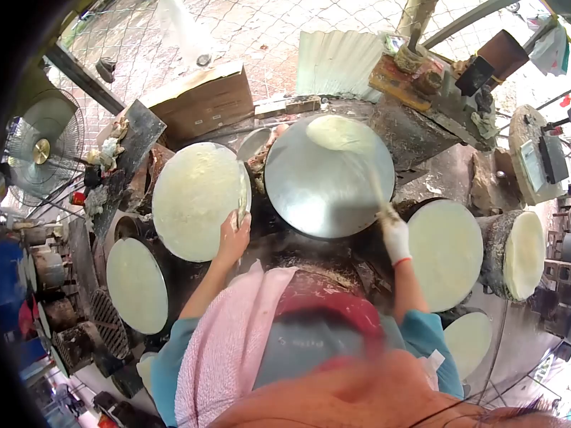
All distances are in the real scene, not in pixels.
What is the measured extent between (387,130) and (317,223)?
1.554ft

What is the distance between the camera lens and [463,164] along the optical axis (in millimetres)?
1274

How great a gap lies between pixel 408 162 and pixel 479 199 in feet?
2.812

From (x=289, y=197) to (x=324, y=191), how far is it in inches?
4.00

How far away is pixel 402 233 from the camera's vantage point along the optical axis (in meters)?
0.500

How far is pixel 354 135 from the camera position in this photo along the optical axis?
0.611 meters

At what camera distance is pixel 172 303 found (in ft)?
2.285

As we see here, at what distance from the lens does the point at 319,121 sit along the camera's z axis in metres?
0.632

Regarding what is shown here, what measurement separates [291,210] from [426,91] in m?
0.549

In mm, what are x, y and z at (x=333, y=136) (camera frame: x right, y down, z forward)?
(136, -232, 610)

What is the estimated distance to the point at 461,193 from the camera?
1252 mm

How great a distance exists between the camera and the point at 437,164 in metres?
1.290

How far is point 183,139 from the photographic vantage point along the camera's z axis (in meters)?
1.548

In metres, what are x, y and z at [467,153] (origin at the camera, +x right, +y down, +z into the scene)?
(1.387, -0.520, 1.235)

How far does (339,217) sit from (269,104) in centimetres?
116.2

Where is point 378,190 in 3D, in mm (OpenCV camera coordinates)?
(255, -68, 572)

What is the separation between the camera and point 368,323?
277 millimetres
